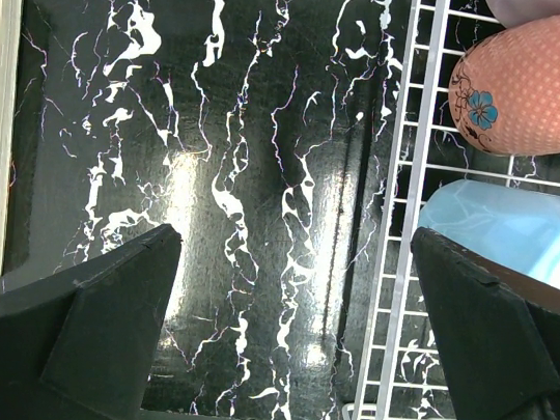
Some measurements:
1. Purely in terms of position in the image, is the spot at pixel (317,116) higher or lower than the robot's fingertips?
higher
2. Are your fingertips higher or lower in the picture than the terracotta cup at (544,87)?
lower
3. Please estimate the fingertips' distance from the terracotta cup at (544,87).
approx. 14 centimetres
